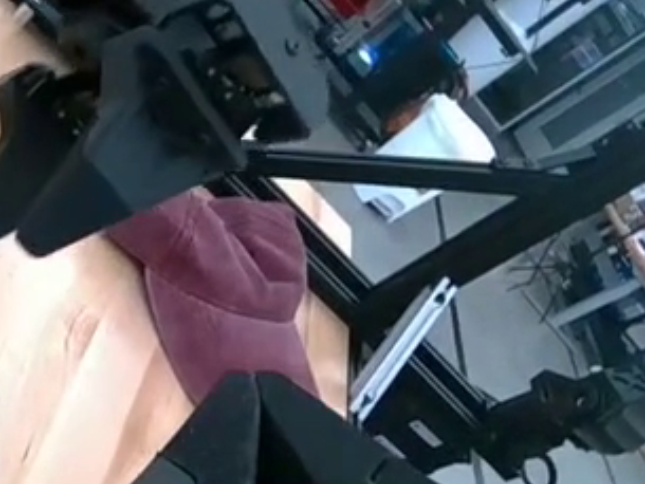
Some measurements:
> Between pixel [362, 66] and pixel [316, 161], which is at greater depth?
pixel [362, 66]
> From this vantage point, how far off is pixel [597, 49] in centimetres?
493.3 centimetres
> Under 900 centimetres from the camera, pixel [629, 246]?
yes
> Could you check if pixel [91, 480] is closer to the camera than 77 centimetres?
yes
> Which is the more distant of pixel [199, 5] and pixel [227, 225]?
pixel [227, 225]
